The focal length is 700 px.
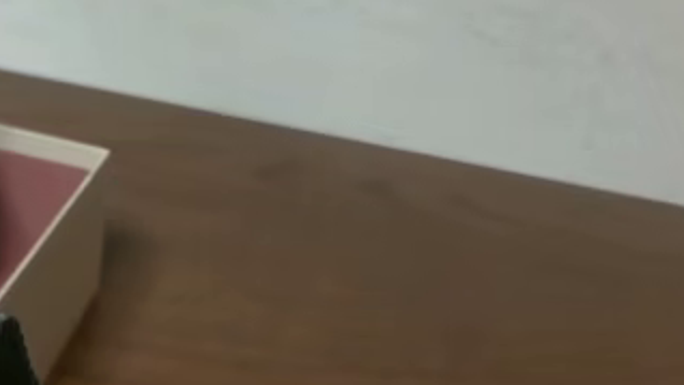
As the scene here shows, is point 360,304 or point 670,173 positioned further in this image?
point 670,173

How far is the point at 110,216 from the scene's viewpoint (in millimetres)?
470

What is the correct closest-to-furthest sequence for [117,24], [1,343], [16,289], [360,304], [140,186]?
[1,343] → [16,289] → [360,304] → [140,186] → [117,24]

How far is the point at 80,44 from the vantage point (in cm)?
60.1

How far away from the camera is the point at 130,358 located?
37.3 centimetres

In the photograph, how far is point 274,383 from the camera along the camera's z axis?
0.38m

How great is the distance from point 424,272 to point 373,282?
1.70 inches

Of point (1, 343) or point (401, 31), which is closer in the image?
point (1, 343)

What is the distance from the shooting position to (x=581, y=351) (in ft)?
1.50

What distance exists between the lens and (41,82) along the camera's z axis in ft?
1.99

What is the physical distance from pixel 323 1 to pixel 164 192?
0.21 meters

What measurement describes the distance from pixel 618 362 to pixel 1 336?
1.426 ft

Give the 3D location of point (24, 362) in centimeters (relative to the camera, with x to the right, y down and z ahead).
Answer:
(-4.4, 2.3, 10.1)

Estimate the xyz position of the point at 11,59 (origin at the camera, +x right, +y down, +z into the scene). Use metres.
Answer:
(-0.291, -0.118, 0.609)

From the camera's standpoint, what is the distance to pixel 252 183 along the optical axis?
0.54 meters

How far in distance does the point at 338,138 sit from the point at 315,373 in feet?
0.97

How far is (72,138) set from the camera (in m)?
0.54

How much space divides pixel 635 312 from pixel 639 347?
0.04m

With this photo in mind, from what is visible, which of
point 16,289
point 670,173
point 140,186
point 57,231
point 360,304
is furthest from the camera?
point 670,173

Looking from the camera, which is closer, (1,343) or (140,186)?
(1,343)

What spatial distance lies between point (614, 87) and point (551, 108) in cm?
5.9

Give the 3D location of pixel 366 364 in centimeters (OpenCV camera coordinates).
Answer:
(1.4, 9.6, 40.5)

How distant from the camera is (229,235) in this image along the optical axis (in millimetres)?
481
